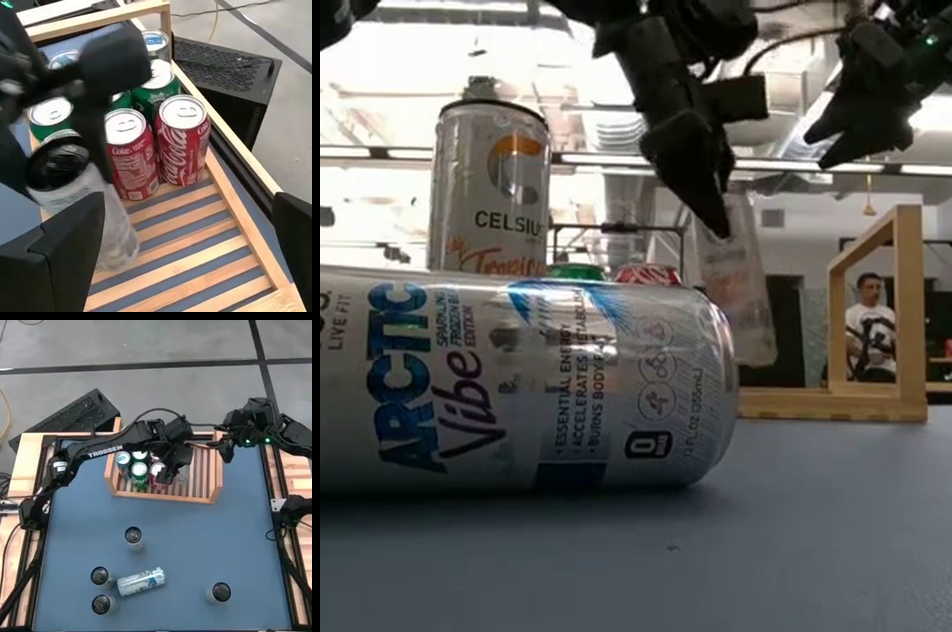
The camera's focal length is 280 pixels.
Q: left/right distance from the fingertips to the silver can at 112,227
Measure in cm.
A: Left by 5.7 cm
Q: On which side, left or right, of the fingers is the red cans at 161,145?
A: Left
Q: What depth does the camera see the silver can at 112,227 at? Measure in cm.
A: 25.0 cm
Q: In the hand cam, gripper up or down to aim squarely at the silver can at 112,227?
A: Down
